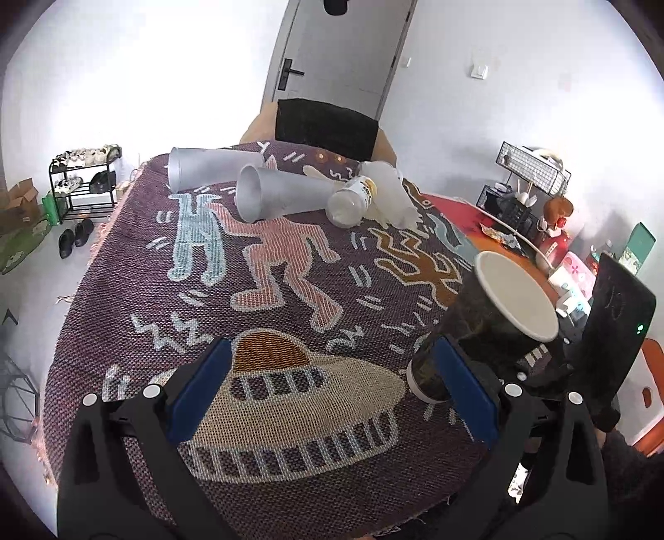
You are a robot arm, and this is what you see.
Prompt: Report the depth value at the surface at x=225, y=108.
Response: I'd estimate 135 centimetres.

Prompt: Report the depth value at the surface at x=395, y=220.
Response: I'd estimate 45 centimetres.

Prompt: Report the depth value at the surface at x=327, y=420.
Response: I'd estimate 18 centimetres.

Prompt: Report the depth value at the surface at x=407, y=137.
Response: I'd estimate 144 centimetres.

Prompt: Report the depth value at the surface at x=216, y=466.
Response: I'd estimate 12 centimetres.

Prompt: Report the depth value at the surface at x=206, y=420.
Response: I'd estimate 15 centimetres.

